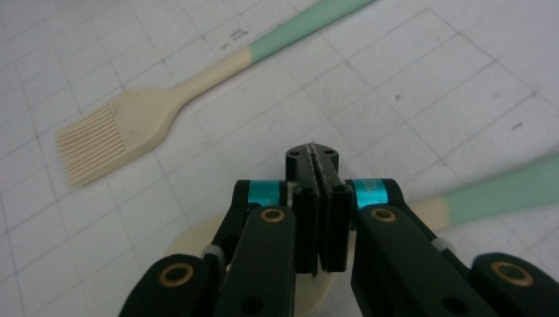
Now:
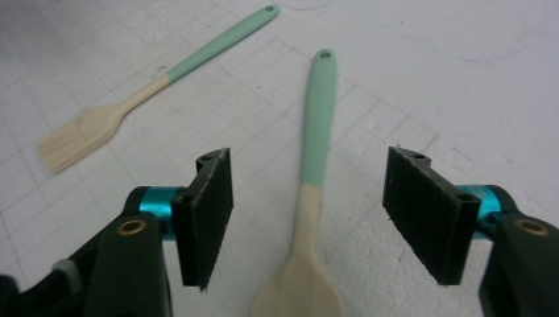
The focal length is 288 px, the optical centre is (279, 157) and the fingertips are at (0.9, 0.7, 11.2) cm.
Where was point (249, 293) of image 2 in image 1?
out of view
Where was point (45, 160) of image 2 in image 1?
[67, 165]
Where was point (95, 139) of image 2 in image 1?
[137, 145]
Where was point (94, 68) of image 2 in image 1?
[140, 16]
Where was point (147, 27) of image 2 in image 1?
out of view
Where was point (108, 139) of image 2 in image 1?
[155, 145]
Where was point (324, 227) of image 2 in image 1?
out of view
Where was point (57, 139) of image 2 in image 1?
[84, 133]
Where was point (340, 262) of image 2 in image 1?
out of view
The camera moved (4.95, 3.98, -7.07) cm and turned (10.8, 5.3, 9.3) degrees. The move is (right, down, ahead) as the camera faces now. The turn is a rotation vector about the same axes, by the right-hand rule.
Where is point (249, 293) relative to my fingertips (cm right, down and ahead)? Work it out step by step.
Match in image 1: out of view, so can't triangulate
Depth by eye ≈ 13.3 cm
Right of the camera = (x - centre x) · depth / focal length = (249 - 279) · 13.3 / 288 = -1.4 cm
Down from the camera = (y - centre y) · depth / focal length = (293 - 157) · 13.3 / 288 = 6.3 cm
Offset = (right, down, depth) - fingertips = (-1.4, 6.3, 13.3) - (0.9, 0.7, 11.2) = (-2.3, 5.6, 2.1) cm
Between the fingers? no
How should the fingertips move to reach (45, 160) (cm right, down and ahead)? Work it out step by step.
Match in image 1: (67, 165)
Lens distortion: small
Corrected for the turn = (67, 165) rotated by (-10.8, -5.3, -9.3) degrees = (23, 264)
Parallax in y = 264 - 160 = 104 px
Pixels from centre = 264 - 157 = 107 px
Depth = (focal length · move down - pixels from centre · move ahead) / parallax = (288 · 3.98 - 107 · (-7.07)) / 104 = (1146.24 - (-756.49)) / 104 = 1902.73 / 104 = 18.3 cm
Right of the camera ≈ -15.1 cm
Down from the camera ≈ 0.2 cm
Offset = (right, down, depth) - fingertips = (-15.1, 0.2, 18.3) - (0.9, 0.7, 11.2) = (-16.0, -0.5, 7.1) cm
Between the fingers? no
